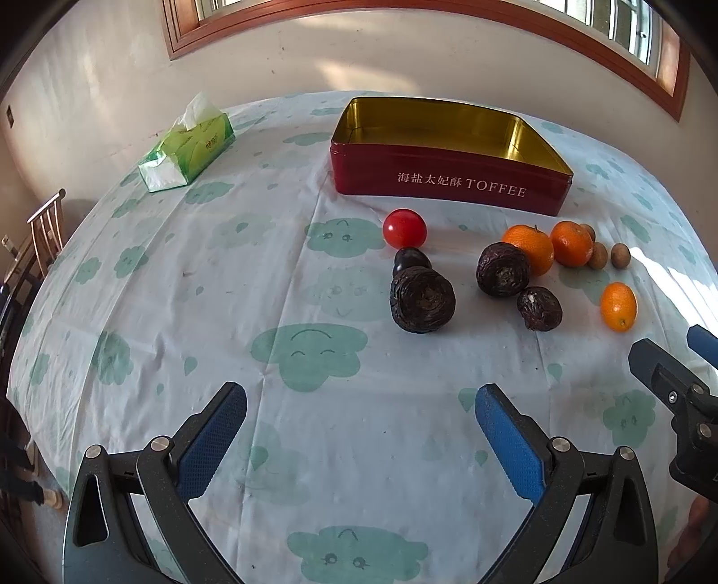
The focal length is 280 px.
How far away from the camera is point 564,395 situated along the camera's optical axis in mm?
131

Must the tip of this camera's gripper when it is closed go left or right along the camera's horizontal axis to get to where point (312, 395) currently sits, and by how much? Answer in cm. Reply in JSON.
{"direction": "left", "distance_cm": 2.6}

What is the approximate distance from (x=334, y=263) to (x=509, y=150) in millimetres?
312

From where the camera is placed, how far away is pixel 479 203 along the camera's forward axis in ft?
0.740

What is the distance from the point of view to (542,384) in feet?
0.449

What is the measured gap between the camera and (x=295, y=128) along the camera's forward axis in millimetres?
355

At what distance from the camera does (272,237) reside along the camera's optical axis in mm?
215

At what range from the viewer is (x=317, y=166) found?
0.902ft

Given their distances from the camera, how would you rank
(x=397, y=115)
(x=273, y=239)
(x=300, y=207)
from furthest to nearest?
(x=397, y=115) → (x=300, y=207) → (x=273, y=239)

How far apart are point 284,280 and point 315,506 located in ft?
0.481

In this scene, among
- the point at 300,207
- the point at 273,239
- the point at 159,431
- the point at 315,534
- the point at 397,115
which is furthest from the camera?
the point at 397,115

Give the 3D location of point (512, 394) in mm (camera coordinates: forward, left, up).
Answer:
(136, -87, -52)

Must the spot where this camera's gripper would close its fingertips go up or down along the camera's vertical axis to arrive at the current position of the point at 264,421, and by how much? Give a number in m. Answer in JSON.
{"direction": "down", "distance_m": 0.030}

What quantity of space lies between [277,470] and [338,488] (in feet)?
0.110

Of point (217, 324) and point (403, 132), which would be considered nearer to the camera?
point (217, 324)

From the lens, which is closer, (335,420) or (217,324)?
(335,420)

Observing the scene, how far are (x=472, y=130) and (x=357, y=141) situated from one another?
0.165m

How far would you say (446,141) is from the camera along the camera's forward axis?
0.994 ft

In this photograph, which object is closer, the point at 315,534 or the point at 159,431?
the point at 315,534

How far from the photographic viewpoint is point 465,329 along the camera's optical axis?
161mm

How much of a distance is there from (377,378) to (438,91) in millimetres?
686

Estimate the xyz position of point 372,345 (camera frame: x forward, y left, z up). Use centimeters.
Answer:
(16.0, -0.7, -2.4)

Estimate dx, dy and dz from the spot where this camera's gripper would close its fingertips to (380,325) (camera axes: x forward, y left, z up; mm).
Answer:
(36, -12, 22)

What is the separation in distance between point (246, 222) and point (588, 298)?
304 mm

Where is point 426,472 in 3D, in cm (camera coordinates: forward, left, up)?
(11.8, -3.3, -8.5)

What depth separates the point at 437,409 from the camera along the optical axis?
0.137 meters

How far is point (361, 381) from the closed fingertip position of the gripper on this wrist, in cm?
2.0
